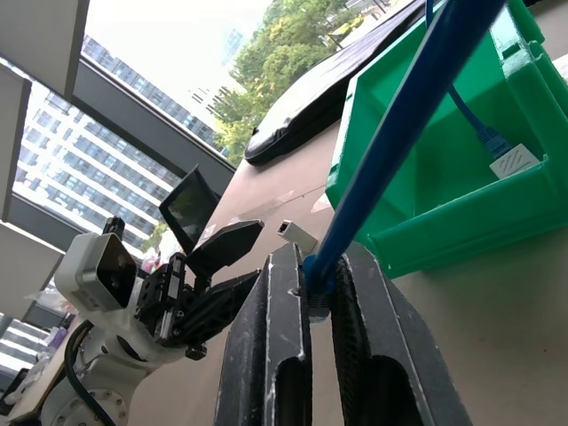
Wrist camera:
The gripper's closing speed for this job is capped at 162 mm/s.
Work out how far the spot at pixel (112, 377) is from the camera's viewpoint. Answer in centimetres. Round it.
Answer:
26
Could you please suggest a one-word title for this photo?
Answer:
Robotics
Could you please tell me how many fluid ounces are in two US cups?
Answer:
16 US fluid ounces
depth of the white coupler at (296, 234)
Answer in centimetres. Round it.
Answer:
33
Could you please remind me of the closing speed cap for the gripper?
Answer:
The gripper's closing speed is capped at 162 mm/s.
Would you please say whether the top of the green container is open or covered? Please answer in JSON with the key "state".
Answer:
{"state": "open"}
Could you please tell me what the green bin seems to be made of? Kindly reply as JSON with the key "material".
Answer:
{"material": "plastic"}
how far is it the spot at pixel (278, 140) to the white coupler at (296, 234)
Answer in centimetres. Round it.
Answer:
31
